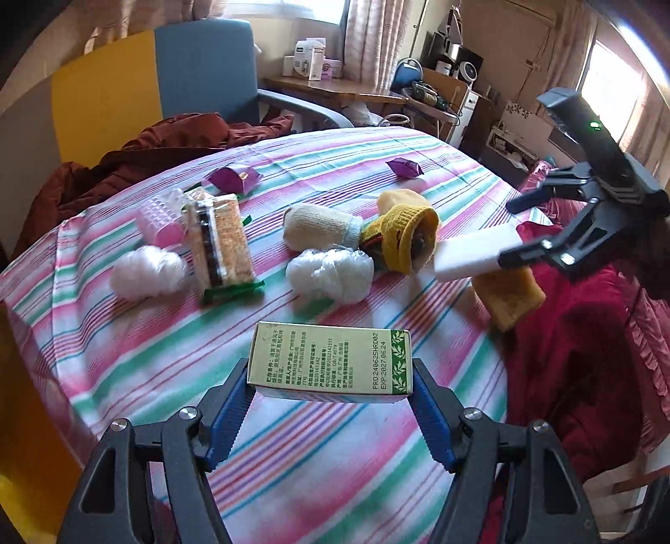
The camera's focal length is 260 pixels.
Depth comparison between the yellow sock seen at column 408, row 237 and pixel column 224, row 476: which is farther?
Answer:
The yellow sock seen at column 408, row 237
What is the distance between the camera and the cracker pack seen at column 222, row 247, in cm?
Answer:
Around 20 cm
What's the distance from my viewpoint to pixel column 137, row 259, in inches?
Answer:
Around 7 in
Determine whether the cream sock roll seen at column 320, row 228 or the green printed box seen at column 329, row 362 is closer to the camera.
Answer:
The green printed box
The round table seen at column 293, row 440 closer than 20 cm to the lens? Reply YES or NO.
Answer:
YES
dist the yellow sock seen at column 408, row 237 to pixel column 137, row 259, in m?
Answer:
Around 0.23 m
